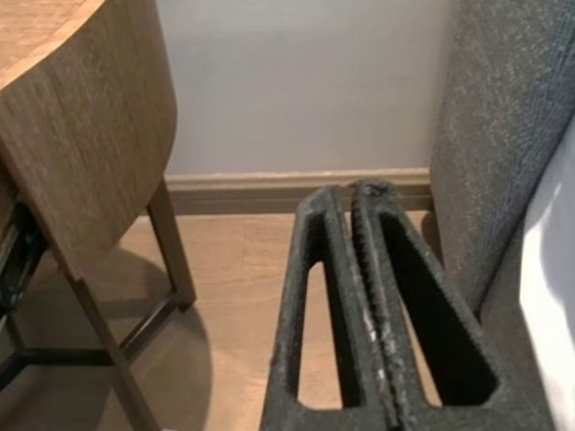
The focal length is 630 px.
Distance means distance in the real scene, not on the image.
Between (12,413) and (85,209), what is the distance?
0.70m

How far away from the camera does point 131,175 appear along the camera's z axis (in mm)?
402

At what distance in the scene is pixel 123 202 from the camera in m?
0.41

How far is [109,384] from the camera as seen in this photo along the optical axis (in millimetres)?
964

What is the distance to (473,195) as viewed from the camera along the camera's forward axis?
0.60 meters

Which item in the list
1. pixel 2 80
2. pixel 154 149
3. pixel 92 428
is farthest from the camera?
pixel 92 428

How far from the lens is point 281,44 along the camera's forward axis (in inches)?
29.53

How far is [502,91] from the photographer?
490mm

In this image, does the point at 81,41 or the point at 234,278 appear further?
the point at 234,278

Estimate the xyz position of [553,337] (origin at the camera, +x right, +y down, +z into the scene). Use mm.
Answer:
(202, 93, 499)

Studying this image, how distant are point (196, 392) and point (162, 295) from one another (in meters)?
0.17

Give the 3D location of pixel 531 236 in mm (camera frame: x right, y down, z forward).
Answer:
(188, 16, 505)

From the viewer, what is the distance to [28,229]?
1.202 ft

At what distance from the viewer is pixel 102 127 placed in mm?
357

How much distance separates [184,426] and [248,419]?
0.10m

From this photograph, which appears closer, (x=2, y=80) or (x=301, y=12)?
(x=2, y=80)

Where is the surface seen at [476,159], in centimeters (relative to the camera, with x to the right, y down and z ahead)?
(16.9, -5.0, 58.4)

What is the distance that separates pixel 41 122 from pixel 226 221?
2.832 ft

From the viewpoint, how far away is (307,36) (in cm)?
73.9

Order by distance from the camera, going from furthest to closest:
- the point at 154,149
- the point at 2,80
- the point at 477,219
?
the point at 477,219
the point at 154,149
the point at 2,80

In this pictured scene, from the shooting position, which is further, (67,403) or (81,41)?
(67,403)

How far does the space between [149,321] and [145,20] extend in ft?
2.32

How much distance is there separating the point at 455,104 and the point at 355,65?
0.14 m
